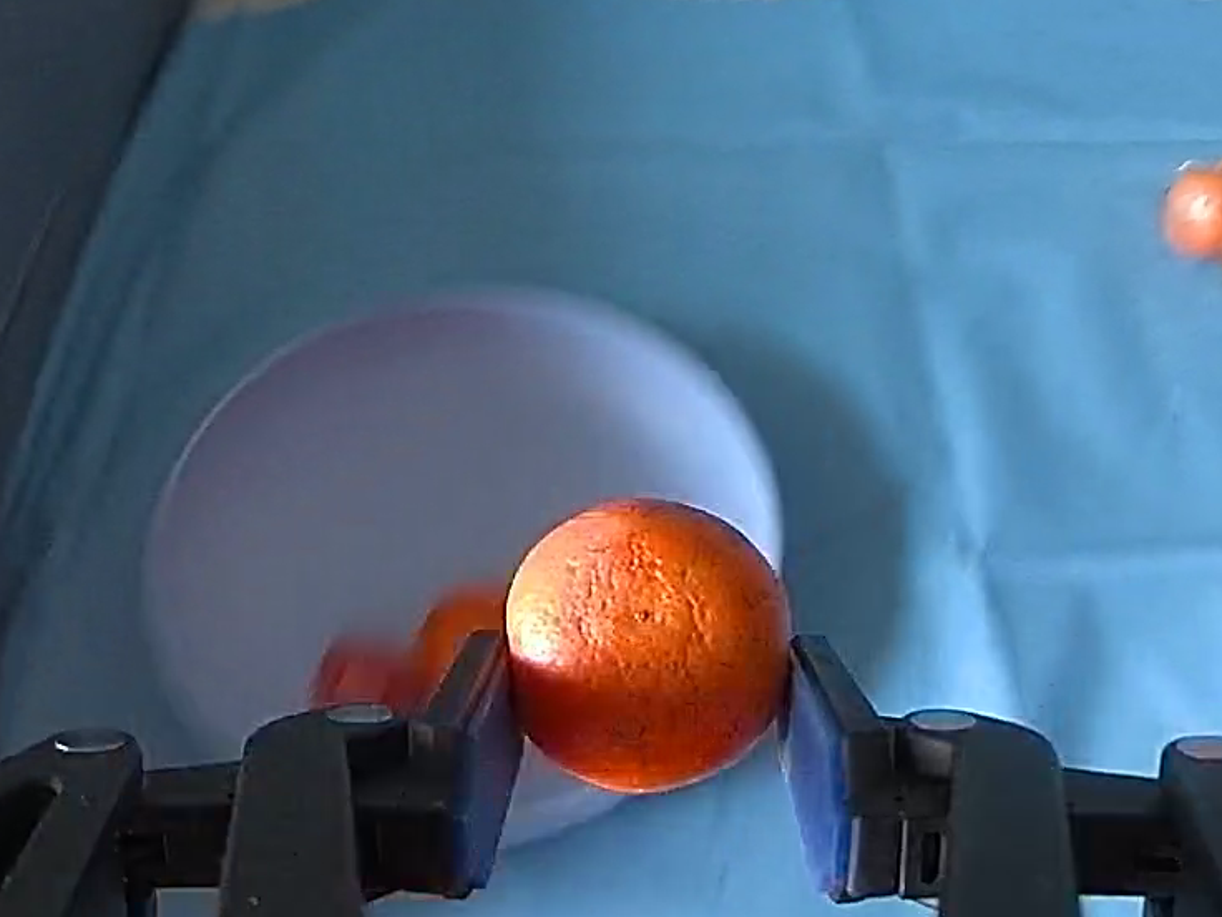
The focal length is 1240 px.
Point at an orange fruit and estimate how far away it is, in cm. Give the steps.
Position in the image: (651, 630)
Edges: (648, 500), (648, 791)
Size in the image = 791 − 500 = 291 px
Actual size ≈ 3.4 cm
Depth = focal length × actual size ÷ size in the image = 1240 × 3.4 ÷ 291 = 14.5 cm
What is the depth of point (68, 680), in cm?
35.3
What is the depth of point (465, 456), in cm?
41.4
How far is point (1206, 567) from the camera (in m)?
0.394
